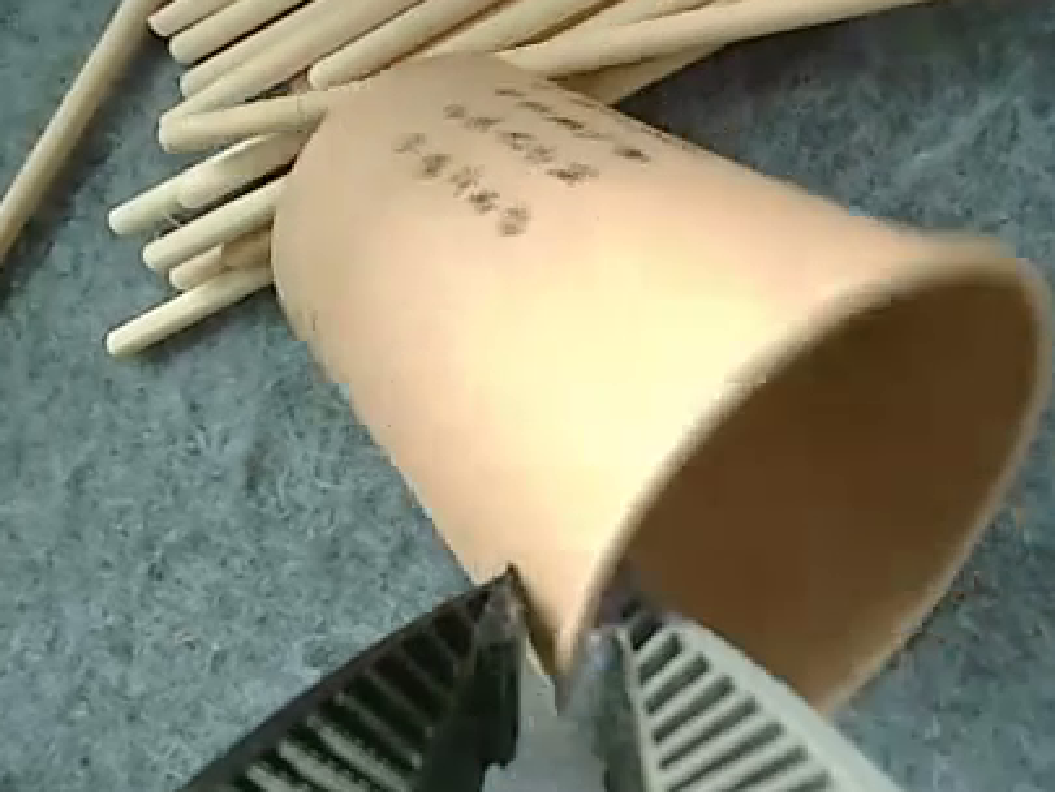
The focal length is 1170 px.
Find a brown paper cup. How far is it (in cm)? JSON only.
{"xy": [636, 347], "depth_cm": 11.6}
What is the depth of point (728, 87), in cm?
18.8
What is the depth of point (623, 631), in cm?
11.8
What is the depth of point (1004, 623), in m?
0.186
